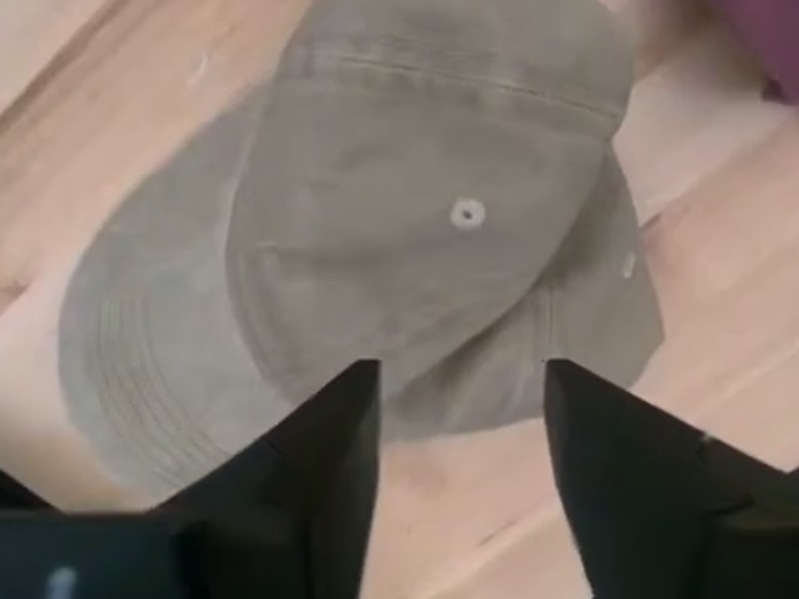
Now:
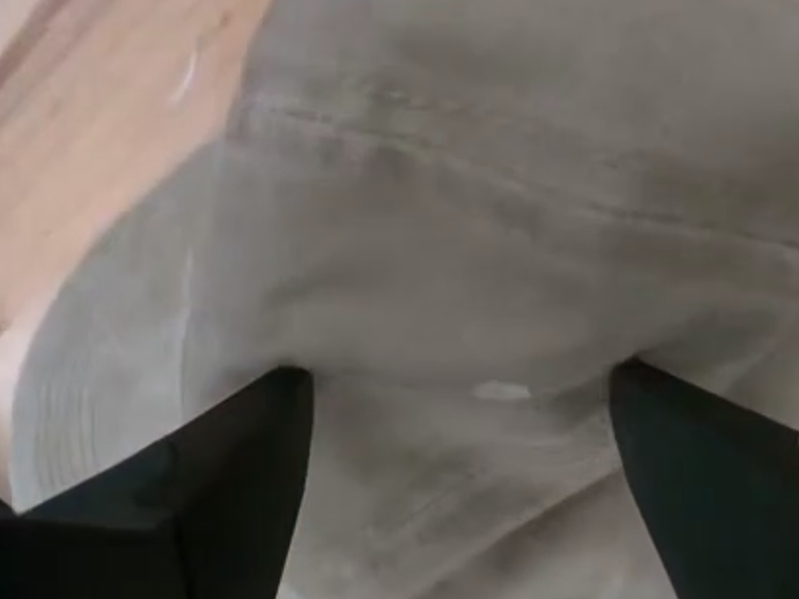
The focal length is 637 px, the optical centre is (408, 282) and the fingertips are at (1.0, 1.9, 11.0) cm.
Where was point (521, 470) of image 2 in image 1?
[474, 301]
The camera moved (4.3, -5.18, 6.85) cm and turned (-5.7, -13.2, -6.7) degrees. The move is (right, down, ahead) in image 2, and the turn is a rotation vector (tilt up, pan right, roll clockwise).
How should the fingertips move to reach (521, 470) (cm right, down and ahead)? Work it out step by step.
Match in image 1: (474, 301)
Lens distortion: small
Corrected for the turn = (474, 301) rotated by (5.7, 13.2, 6.7) degrees = (630, 254)
Parallax in y = 254 - 470 = -216 px
Pixels from centre = 254 - 282 = -28 px
Depth = (focal length * move down - pixels from centre * move ahead) / parallax = (637 * (-5.18) - (-28) * 6.85) / (-216) = (-3299.66 - (-191.8)) / (-216) = -3107.86 / (-216) = 14.4 cm
Right of the camera = (x - centre x) * depth / focal length = (521 - 408) * 14.4 / 637 = 2.6 cm
Down from the camera = (y - centre y) * depth / focal length = (470 - 282) * 14.4 / 637 = 4.2 cm
Offset = (right, down, depth) - fingertips = (2.6, 4.2, 14.4) - (1.0, 1.9, 11.0) = (1.6, 2.3, 3.4) cm
Between the fingers? no
